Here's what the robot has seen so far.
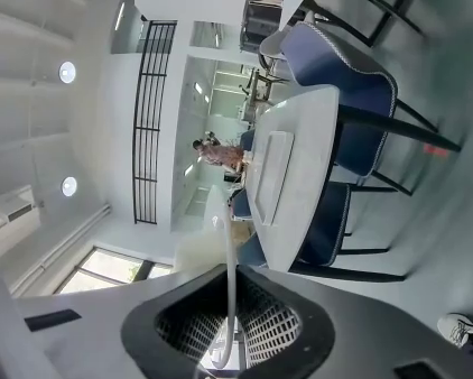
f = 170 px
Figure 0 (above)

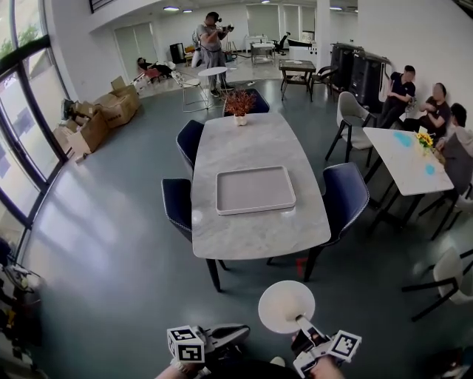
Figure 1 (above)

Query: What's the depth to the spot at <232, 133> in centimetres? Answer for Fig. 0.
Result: 707
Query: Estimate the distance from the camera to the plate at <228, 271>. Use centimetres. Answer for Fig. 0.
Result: 10
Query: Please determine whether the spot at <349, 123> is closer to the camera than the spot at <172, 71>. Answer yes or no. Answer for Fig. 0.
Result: yes
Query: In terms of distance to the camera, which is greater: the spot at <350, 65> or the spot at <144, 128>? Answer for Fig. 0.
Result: spot at <144, 128>
